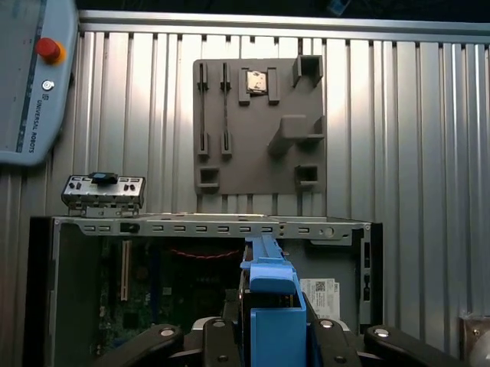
The grey parts holder at 259,118 is approximately 202 millimeters in width.
From where the picture was taken, the grey parts holder at 259,118 is about 482 millimeters away.
